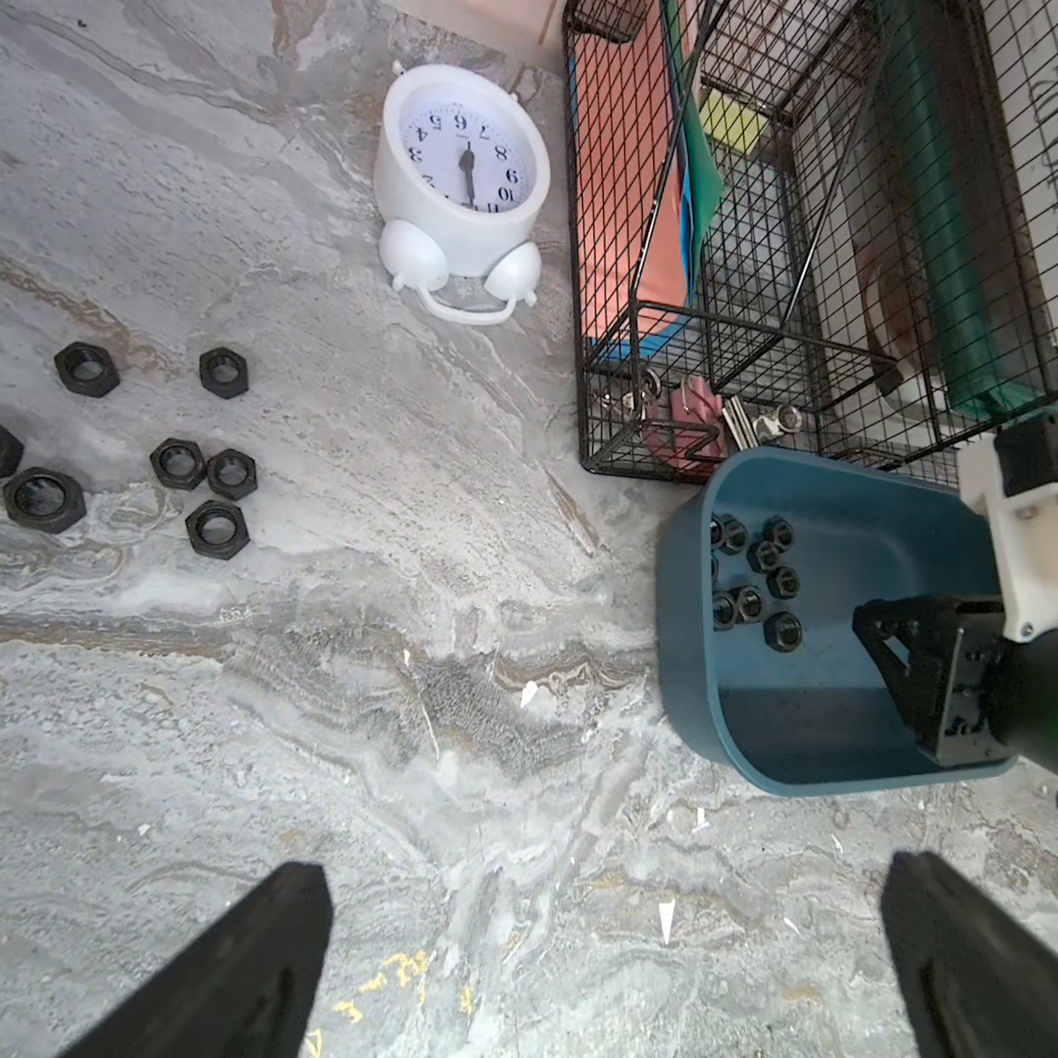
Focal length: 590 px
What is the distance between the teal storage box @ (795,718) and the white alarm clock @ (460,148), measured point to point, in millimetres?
353
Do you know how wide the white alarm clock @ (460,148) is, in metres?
0.084
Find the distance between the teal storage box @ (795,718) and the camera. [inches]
14.1
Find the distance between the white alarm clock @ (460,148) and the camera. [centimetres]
31.0
